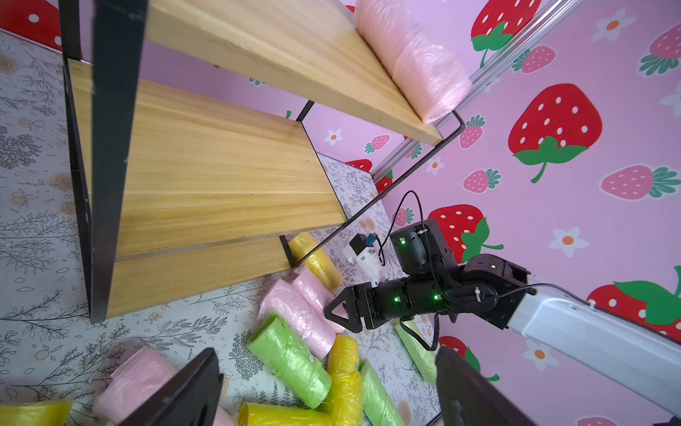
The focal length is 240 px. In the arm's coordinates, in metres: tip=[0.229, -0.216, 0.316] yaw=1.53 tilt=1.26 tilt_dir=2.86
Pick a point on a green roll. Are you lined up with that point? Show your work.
Green roll: at (275, 343)
Where the gripper would land, going straight down: (177, 413)
Offset right in the picture: about 0.091 m
Offset up in the picture: about 0.076 m
Picture right, in the arm's axes = (cos(yaw), sin(yaw)) = (cos(1.53), sin(1.53)) = (0.041, 0.999)
Picture up, in the arm's axes = (-sin(yaw), cos(yaw)) = (-0.999, 0.041)
Move = offset right * picture right + offset up * picture up = 0.091 * (0.041, 0.999) + 0.076 * (-0.999, 0.041) = (-0.072, 0.094) m
Target = tip + move = (0.229, -0.216) + (-0.072, 0.094) = (0.157, -0.122) m
Length of the move = sqrt((-0.072)^2 + 0.094^2) = 0.118 m
Lined up (within 0.02 m)? 0.118 >= 0.02, so no
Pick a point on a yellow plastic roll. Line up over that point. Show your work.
Yellow plastic roll: at (303, 243)
Where the gripper would land, going straight down: (177, 413)
Offset right in the picture: about 0.124 m
Offset up in the picture: about 0.257 m
Picture right, in the arm's axes = (cos(yaw), sin(yaw)) = (cos(1.53), sin(1.53)) = (0.041, 0.999)
Picture up, in the arm's axes = (-sin(yaw), cos(yaw)) = (-0.999, 0.041)
Move = offset right * picture right + offset up * picture up = 0.124 * (0.041, 0.999) + 0.257 * (-0.999, 0.041) = (-0.252, 0.134) m
Target = tip + move = (0.229, -0.216) + (-0.252, 0.134) = (-0.023, -0.082) m
Length of the move = sqrt((-0.252)^2 + 0.134^2) = 0.285 m
Lined up already (within 0.02 m)? 0.285 >= 0.02, so no
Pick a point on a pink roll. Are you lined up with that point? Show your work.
Pink roll: at (424, 67)
Where the gripper would land, going straight down: (177, 413)
Offset right in the picture: about 0.056 m
Offset up in the picture: about 0.223 m
Picture right, in the arm's axes = (cos(yaw), sin(yaw)) = (cos(1.53), sin(1.53)) = (0.041, 0.999)
Picture up, in the arm's axes = (-sin(yaw), cos(yaw)) = (-0.999, 0.041)
Move = offset right * picture right + offset up * picture up = 0.056 * (0.041, 0.999) + 0.223 * (-0.999, 0.041) = (-0.220, 0.065) m
Target = tip + move = (0.229, -0.216) + (-0.220, 0.065) = (0.009, -0.151) m
Length of the move = sqrt((-0.220)^2 + 0.065^2) = 0.229 m
Lined up (within 0.02 m)? 0.229 >= 0.02, so no
